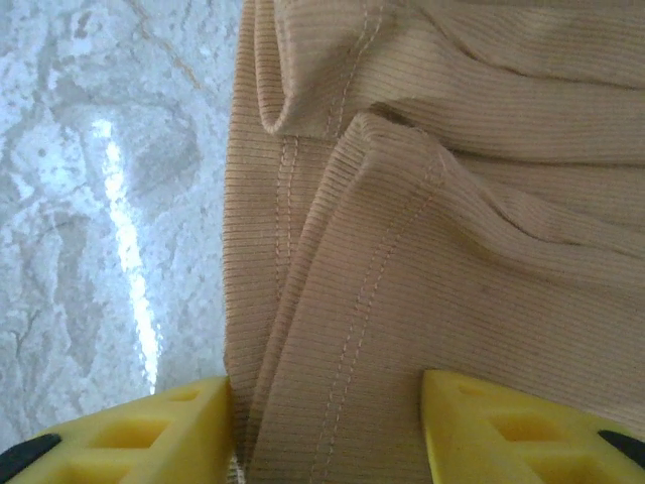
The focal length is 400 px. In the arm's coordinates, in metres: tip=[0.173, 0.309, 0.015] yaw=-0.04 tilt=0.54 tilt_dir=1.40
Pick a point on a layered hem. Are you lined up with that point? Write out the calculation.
Layered hem: at (348, 292)
Spot straight below the gripper: (328, 391)
Error right in the picture ≈ 0.003 m
Error up in the picture ≈ 0.024 m
Picture right, in the arm's axes = (cos(yaw), sin(yaw)) = (cos(-0.04), sin(-0.04)) = (0.999, -0.040)
Picture up, in the arm's axes = (-sin(yaw), cos(yaw)) = (0.040, 0.999)
Move = error right × picture right + error up × picture up = 0.003 × (0.999, -0.040) + 0.024 × (0.040, 0.999) = (0.004, 0.024) m
Target = tip + move = (0.173, 0.309) + (0.004, 0.024) = (0.177, 0.333) m
Distance to move = √(0.004² + 0.024²) = 0.024 m
Lined up (within 0.02 m)? 0.024 ≥ 0.02, so no
